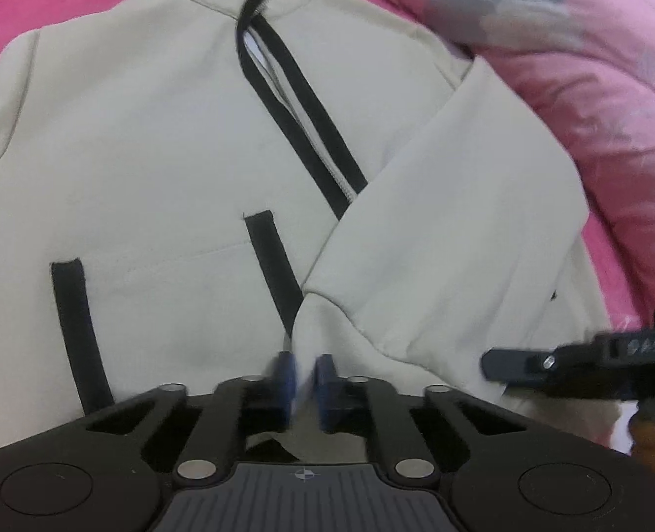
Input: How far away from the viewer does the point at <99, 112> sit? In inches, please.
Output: ~6.3 in
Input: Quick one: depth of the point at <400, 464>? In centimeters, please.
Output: ~6.4 cm
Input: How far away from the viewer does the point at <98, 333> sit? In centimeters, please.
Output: ~12.7 cm
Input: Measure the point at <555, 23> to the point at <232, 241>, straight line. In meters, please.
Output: ~0.448 m
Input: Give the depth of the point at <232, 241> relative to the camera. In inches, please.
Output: ~6.6 in
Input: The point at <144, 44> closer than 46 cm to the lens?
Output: yes
